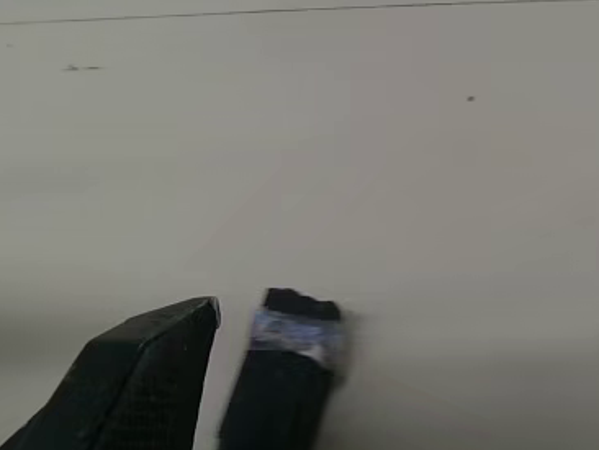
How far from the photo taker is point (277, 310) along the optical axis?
118 millimetres

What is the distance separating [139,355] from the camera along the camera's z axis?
74 millimetres

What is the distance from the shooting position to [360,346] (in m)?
0.120

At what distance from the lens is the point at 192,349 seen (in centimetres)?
9.2

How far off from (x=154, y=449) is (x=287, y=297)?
1.85 inches

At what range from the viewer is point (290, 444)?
10.4cm

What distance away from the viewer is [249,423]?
10.6cm

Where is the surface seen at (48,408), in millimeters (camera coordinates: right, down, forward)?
(-25, 19, 68)

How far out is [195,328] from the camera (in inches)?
3.71

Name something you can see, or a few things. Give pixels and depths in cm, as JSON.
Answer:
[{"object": "small dark block", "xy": [275, 393], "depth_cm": 10.9}]

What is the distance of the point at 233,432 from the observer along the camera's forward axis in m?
0.106

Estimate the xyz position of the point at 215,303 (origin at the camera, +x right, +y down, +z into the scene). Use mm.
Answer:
(-13, 12, 101)
